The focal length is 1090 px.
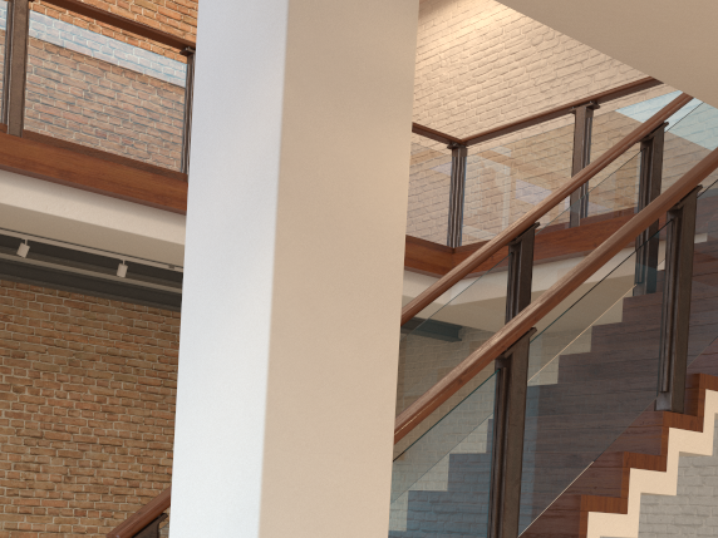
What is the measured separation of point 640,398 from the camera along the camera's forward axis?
15.2 ft

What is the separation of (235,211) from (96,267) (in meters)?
5.44

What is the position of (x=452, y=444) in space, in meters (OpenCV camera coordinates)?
(0.34, 0.61, 3.88)

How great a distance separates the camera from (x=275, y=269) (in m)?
2.87

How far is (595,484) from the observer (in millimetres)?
4506

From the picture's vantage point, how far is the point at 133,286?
9433 mm

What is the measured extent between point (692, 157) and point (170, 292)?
15.5ft

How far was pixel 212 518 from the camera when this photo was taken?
2.88 meters

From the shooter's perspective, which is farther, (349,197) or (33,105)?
(33,105)

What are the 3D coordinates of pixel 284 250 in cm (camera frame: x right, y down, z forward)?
(-19, -4, 289)

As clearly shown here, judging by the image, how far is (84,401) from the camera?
9.74m

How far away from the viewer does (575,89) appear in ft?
33.4

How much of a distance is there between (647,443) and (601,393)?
0.39 metres

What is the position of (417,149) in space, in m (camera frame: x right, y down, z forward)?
(0.43, -0.86, 8.72)

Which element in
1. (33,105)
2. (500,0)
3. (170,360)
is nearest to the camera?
(500,0)

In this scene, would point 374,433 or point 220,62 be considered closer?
point 374,433

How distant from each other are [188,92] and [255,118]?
14.8 feet

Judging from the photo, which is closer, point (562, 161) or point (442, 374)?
point (442, 374)

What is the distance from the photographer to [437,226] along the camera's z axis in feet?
28.8

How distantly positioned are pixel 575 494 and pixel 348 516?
64.2 inches

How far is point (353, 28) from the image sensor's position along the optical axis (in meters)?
3.15

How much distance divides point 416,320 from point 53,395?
3353 mm

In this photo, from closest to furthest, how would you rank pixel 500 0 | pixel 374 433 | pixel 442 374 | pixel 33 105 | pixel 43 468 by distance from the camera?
pixel 374 433
pixel 500 0
pixel 442 374
pixel 33 105
pixel 43 468
